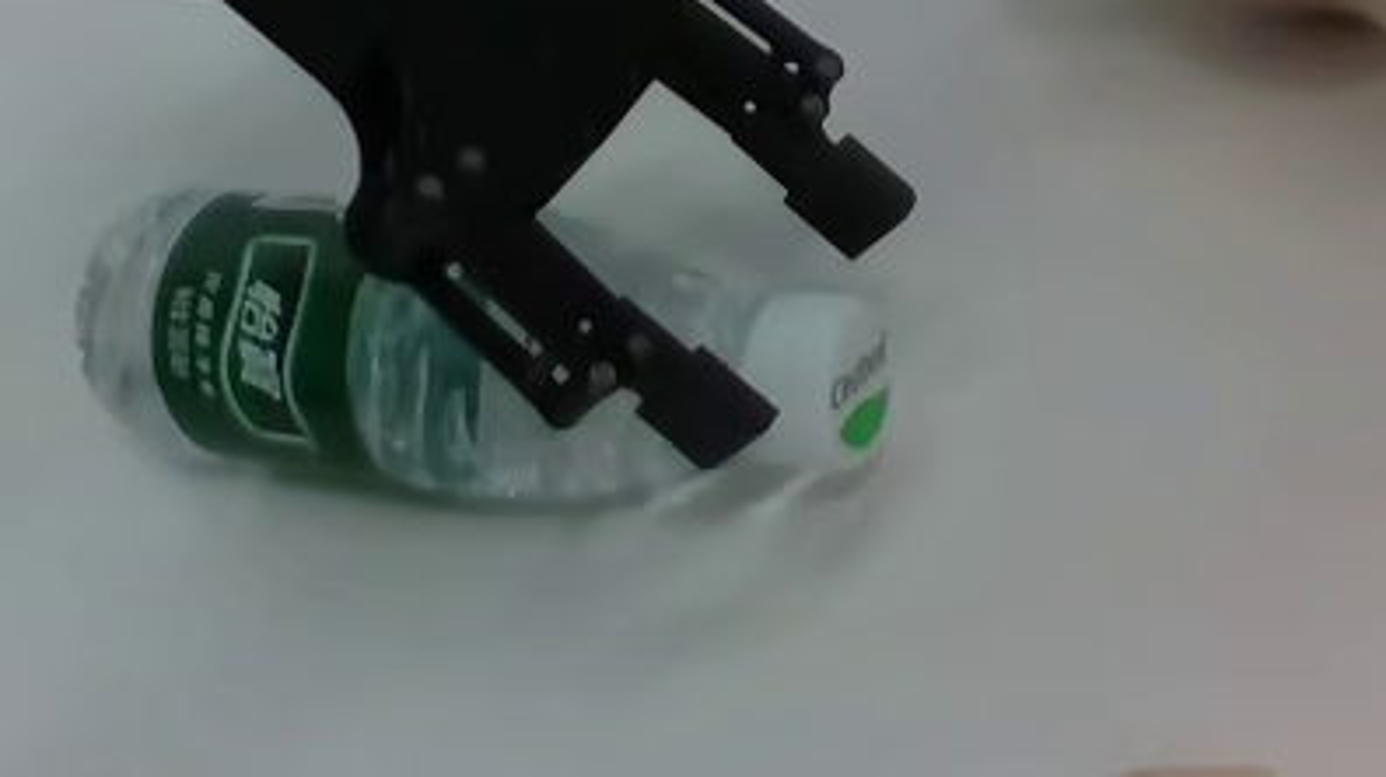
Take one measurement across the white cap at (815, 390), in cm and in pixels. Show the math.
True span ~ 3.2 cm
Edge pixels: (815, 295), (815, 470)
Span in pixels = 470 - 295 = 175 px
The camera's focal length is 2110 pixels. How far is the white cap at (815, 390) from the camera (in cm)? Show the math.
Depth = focal length * true span / span in pixels = 2110 * 3.2 / 175 = 38.6 cm
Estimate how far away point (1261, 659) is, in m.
0.343
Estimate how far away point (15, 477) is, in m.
0.510
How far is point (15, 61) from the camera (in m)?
0.696
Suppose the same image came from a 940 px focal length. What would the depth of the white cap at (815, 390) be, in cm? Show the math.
Depth = focal length * true span / span in pixels = 940 * 3.2 / 175 = 17.2 cm
